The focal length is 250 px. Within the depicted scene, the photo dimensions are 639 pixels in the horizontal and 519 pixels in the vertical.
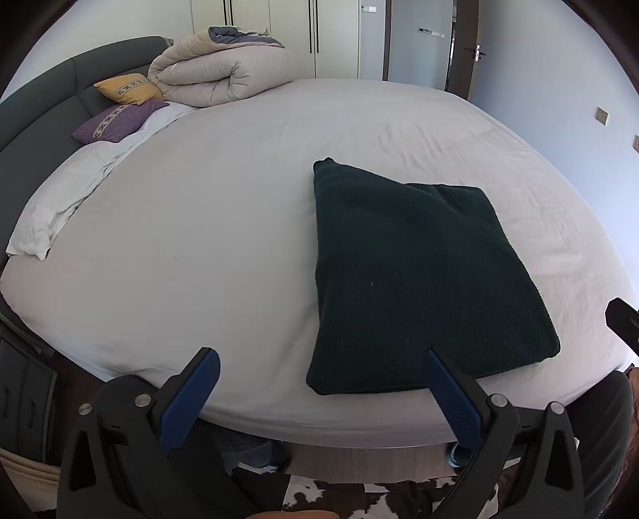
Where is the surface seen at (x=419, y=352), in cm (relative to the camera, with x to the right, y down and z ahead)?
(7.4, 5.6, 16.5)

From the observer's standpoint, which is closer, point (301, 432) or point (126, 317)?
point (301, 432)

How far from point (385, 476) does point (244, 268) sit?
0.629m

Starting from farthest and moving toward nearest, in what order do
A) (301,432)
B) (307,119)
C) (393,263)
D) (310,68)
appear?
(310,68) > (307,119) > (393,263) > (301,432)

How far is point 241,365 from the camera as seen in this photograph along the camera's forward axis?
0.598 ft

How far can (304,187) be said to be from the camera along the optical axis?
33.9 centimetres

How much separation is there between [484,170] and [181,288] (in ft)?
1.810

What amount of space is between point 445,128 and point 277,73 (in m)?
0.905

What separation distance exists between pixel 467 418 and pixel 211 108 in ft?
3.967

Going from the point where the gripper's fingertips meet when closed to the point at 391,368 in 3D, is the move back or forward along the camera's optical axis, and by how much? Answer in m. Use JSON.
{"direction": "forward", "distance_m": 0.029}

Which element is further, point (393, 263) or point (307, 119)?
point (307, 119)

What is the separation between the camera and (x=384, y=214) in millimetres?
240

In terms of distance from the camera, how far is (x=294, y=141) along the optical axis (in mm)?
456

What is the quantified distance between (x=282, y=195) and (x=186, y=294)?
18.7cm

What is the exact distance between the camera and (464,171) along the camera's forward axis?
37.4 centimetres

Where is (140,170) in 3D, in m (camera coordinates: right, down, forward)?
(-0.468, -0.276, 0.472)

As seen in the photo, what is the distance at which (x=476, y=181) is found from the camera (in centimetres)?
35.4

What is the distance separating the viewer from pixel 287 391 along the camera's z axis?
0.168 metres

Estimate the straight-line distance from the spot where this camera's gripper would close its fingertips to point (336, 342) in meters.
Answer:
0.043

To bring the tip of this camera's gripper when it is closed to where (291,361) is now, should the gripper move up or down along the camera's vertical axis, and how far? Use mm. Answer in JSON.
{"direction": "down", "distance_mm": 32}

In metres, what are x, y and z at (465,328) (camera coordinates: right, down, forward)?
(0.116, 0.042, 0.168)

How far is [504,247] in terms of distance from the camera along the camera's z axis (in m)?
0.208

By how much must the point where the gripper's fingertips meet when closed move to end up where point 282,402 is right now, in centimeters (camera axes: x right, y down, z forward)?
(-2.7, 5.8, 3.2)

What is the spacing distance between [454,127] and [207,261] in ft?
2.423

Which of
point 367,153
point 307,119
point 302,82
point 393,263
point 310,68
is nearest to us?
point 393,263

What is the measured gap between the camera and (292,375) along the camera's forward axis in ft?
0.580

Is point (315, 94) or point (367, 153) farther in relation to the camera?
point (315, 94)
